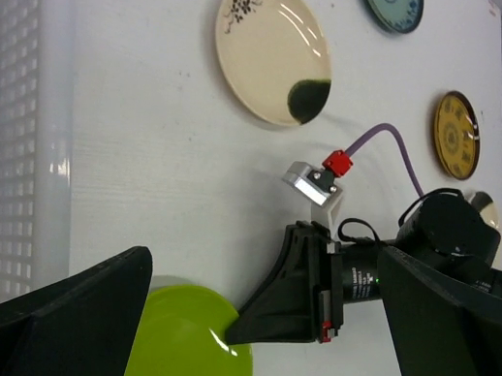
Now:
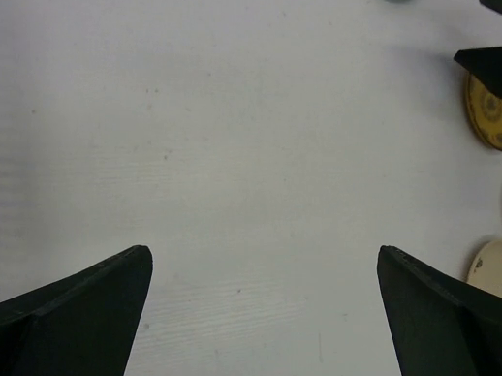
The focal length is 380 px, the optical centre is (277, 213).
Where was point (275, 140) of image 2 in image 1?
[283, 139]
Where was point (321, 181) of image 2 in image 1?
hidden
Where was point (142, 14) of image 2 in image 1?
out of view
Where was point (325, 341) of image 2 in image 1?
hidden
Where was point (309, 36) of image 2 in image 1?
[319, 50]
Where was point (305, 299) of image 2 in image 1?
hidden
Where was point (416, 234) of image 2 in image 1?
hidden
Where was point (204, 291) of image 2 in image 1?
[208, 274]
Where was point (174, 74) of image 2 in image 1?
[203, 60]
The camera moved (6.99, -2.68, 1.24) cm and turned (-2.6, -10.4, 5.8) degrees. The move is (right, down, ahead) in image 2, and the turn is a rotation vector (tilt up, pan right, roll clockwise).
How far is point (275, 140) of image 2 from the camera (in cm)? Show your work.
In image 1: (283, 139)
Lens distortion: small
Corrected for the turn = (283, 139) rotated by (2.6, 10.4, -5.8) degrees = (345, 116)
Parallax in x = 345 - 275 = 70 px
Pixels from centre = 345 - 277 = 68 px
Depth = (focal length * move right - pixels from centre * move ahead) / parallax = (380 * 6.99 - 68 * 1.24) / 70 = (2656.2 - 84.32) / 70 = 2571.88 / 70 = 36.7 cm
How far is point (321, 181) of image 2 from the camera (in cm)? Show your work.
In image 1: hidden, so can't triangulate
Depth ~ 39.7 cm
